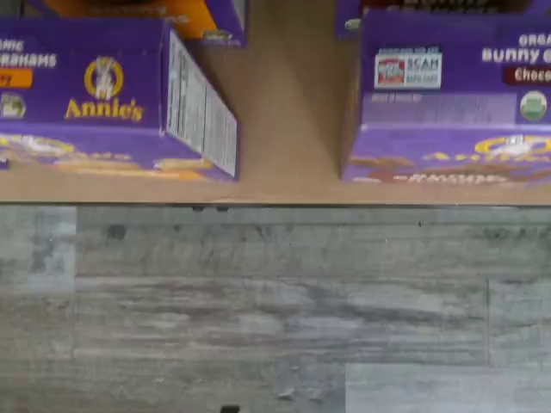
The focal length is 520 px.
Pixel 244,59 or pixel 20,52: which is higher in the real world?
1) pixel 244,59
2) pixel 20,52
2) pixel 20,52
